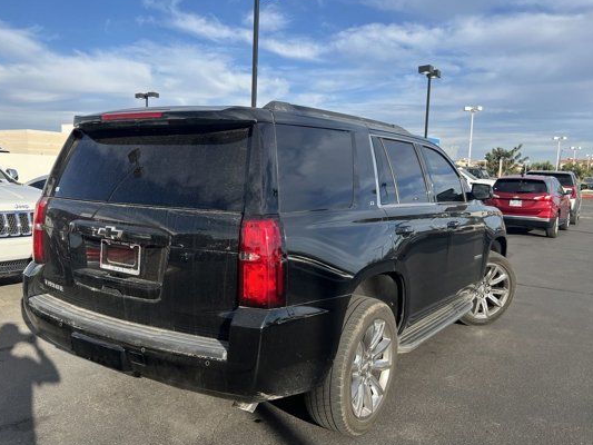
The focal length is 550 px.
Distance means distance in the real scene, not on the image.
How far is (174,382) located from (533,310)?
5.15 m

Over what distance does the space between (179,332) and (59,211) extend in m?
1.24

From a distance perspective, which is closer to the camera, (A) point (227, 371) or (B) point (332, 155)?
(A) point (227, 371)

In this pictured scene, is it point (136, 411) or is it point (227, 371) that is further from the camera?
point (136, 411)

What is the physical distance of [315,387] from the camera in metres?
3.00

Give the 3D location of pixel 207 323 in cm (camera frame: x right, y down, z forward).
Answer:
(-46, 52, 280)

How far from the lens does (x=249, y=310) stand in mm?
2696

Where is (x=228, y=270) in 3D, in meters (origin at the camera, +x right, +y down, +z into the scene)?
(-0.34, 0.24, 2.74)

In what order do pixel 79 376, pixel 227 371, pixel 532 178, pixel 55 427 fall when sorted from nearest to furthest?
pixel 227 371
pixel 55 427
pixel 79 376
pixel 532 178

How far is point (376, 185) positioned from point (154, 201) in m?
1.48

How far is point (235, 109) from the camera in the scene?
2.92m

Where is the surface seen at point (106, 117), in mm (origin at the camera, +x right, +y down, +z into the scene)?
(-1168, -646, 3342)

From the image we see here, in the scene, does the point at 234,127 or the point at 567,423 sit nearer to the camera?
the point at 234,127

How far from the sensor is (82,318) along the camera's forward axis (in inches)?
126

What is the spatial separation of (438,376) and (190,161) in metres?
2.70

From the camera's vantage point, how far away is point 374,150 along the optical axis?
378cm

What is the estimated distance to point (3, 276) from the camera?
5720 millimetres

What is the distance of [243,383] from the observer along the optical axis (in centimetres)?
270

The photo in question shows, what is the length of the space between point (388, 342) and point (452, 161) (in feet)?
7.66

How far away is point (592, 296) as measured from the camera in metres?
7.52

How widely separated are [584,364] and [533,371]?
1.81 ft

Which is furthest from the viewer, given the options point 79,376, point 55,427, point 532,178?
point 532,178

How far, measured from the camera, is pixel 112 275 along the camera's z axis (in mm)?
3081
